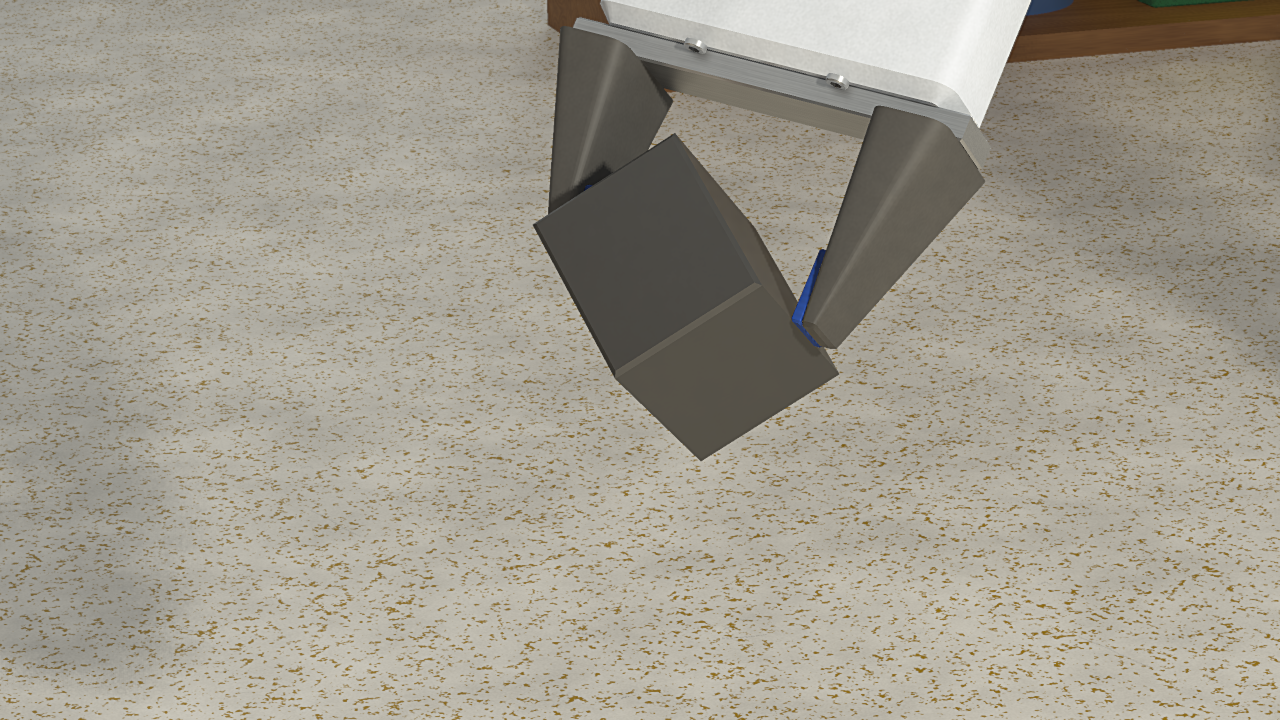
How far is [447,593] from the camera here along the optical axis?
1.179 meters

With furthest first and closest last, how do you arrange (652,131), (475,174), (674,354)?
(475,174), (652,131), (674,354)

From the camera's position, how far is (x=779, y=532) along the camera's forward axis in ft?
4.039

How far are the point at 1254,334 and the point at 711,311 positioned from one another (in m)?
0.798

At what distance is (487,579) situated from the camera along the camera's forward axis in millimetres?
1191

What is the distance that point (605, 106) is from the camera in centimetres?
73.6

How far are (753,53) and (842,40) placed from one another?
2.1 cm

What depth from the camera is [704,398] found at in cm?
71.9

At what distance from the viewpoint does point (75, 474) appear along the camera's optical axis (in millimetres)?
1306

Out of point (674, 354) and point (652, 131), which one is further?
point (652, 131)

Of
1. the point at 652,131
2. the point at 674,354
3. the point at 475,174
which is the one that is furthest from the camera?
the point at 475,174

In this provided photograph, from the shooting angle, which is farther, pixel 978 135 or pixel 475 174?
pixel 475 174

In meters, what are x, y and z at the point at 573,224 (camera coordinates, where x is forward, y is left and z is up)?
(0.712, 0.014, 0.028)

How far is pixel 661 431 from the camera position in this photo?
4.407ft

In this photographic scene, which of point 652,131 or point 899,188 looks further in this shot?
point 652,131

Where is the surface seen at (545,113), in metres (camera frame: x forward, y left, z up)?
(1.874, 0.051, 0.132)

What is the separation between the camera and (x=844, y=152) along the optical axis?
1776 millimetres

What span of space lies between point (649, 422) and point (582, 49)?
623mm

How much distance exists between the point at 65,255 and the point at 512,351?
270 mm

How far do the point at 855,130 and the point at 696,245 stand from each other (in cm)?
5.2

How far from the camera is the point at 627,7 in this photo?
743 millimetres

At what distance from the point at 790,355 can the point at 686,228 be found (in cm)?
3.8

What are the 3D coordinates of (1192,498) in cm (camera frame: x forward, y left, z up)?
(125.8, -19.9, -5.0)
